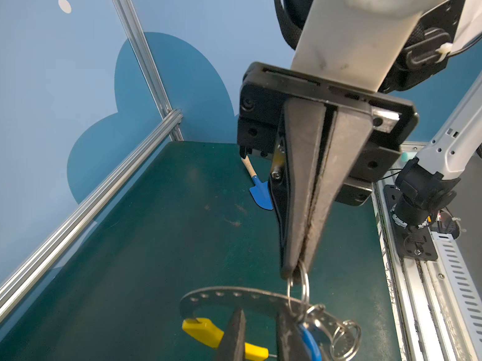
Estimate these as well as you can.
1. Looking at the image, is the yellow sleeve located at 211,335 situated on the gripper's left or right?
The answer is left.
